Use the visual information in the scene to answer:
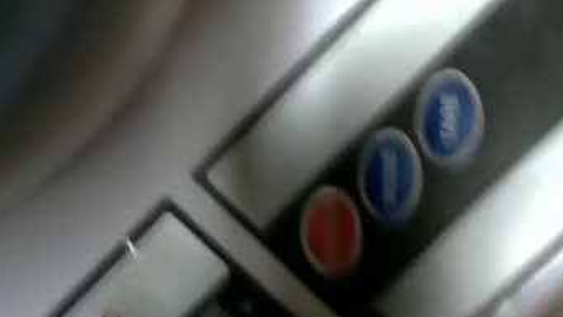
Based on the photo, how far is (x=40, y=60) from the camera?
8.5 centimetres

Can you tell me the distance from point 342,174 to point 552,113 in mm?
38

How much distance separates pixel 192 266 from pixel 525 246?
2.38 inches

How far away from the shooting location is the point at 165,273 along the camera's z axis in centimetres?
10.2

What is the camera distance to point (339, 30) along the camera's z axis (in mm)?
91

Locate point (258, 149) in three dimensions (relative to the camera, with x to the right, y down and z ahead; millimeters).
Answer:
(-4, -2, 96)

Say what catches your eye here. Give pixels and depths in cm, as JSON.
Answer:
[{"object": "red button", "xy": [329, 230], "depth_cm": 9.6}]

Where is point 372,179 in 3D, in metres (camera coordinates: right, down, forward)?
(0.016, 0.004, 0.093)

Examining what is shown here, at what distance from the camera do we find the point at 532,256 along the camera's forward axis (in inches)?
3.59

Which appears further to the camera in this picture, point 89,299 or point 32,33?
point 89,299

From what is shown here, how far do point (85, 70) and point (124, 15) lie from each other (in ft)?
0.035

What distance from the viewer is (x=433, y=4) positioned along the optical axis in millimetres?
88

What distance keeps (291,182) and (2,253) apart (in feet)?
0.181

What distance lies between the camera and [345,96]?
0.303ft

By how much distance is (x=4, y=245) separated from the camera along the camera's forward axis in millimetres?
106

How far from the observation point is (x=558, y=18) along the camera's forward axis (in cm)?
8.5
